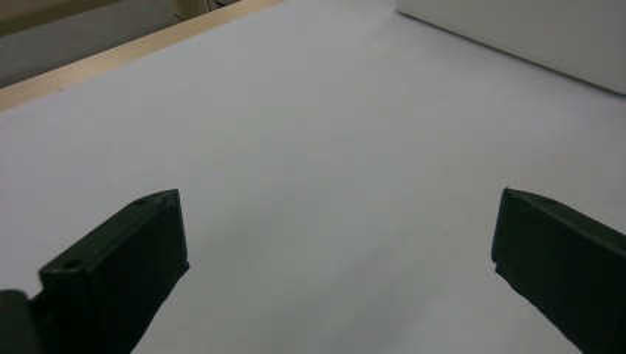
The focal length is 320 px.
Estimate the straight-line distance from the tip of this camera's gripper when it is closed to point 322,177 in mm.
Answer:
123

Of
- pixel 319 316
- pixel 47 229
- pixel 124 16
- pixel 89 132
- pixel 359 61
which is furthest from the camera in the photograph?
pixel 124 16

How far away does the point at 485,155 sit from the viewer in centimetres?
24.2

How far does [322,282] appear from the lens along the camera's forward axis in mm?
186

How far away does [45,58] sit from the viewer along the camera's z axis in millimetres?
1740

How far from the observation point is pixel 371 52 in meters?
0.345

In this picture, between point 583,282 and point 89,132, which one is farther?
point 89,132

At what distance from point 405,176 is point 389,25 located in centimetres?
23.4

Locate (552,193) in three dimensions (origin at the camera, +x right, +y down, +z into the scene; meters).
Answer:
(0.164, 0.011, 0.217)

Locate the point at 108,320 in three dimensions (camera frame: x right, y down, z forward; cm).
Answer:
(-4.0, 2.8, 6.2)

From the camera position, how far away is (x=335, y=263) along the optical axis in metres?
0.193

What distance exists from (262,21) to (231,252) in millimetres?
319

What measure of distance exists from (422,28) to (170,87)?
0.949ft

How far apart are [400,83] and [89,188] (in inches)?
11.00

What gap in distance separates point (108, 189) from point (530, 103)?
13.92 inches

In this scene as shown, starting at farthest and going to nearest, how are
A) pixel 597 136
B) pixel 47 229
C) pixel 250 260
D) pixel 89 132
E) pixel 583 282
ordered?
pixel 89 132
pixel 597 136
pixel 47 229
pixel 250 260
pixel 583 282

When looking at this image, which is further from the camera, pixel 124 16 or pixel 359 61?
pixel 124 16

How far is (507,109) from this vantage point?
0.901ft

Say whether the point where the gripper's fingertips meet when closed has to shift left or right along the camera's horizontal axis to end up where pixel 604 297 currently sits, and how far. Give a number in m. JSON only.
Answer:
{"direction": "right", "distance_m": 0.048}

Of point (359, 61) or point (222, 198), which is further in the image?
point (359, 61)

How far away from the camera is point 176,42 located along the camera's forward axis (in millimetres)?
416

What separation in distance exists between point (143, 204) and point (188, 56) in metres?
0.325

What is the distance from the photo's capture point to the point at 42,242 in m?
0.211

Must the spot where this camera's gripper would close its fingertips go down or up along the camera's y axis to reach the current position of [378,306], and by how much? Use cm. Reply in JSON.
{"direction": "down", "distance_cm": 6.3}

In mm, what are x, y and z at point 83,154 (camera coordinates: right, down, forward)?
(-191, -19, 264)

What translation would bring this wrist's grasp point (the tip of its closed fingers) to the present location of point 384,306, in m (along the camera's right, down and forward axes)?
(0.030, 0.063, 0.062)

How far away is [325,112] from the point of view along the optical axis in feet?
0.930
